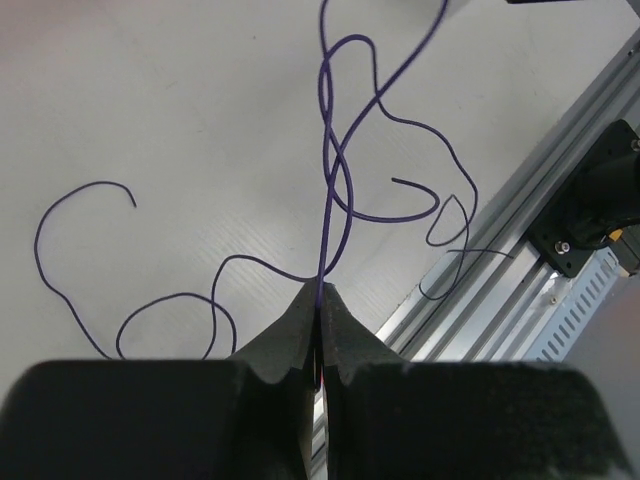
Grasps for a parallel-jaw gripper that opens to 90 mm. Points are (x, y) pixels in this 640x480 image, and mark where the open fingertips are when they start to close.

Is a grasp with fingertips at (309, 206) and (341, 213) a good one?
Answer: Yes

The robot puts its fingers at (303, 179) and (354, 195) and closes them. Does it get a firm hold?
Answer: Yes

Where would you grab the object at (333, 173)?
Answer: [[313, 207], [337, 214]]

